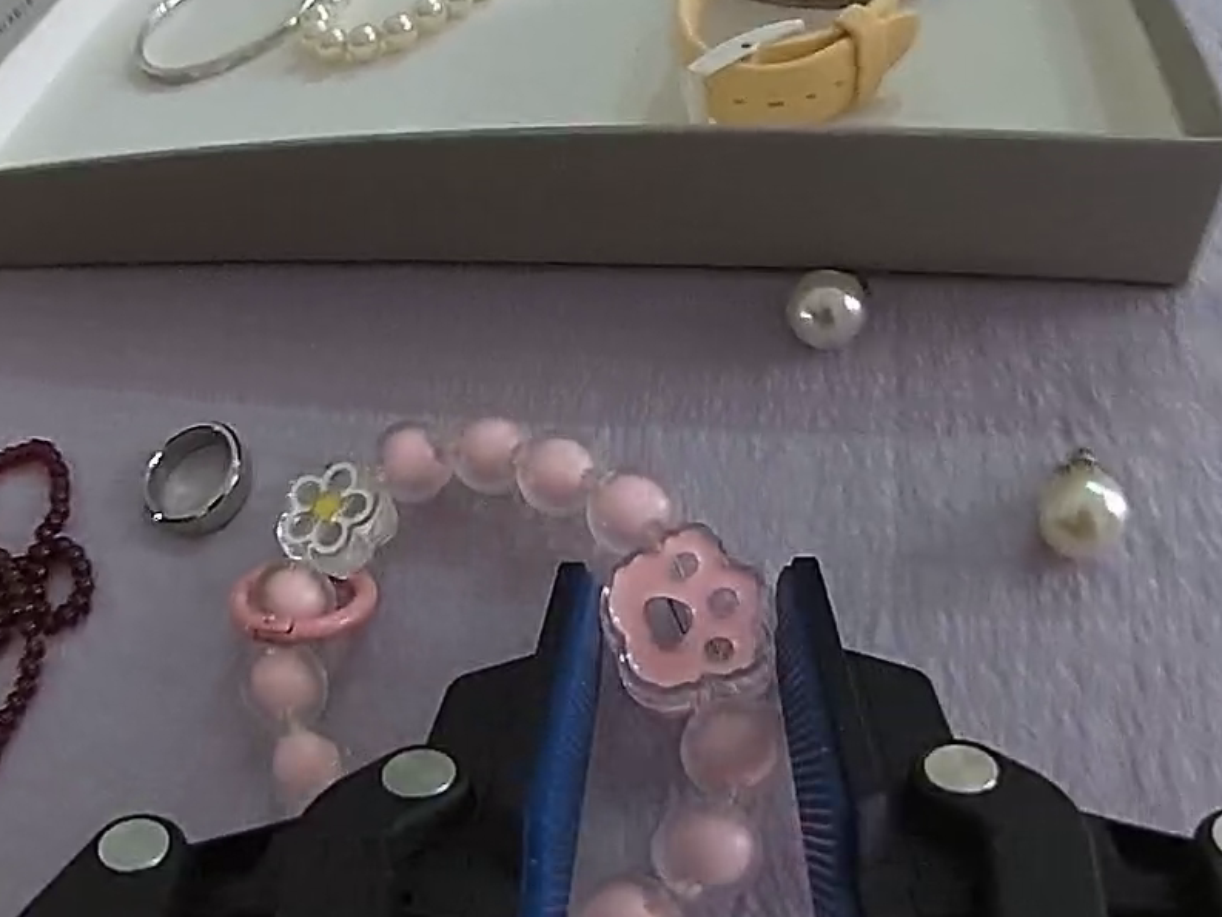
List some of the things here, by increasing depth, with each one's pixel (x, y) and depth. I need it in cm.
pearl earring: [1082, 510], 12.9 cm
silver ring: [170, 513], 14.7 cm
pearl earring: [826, 309], 15.7 cm

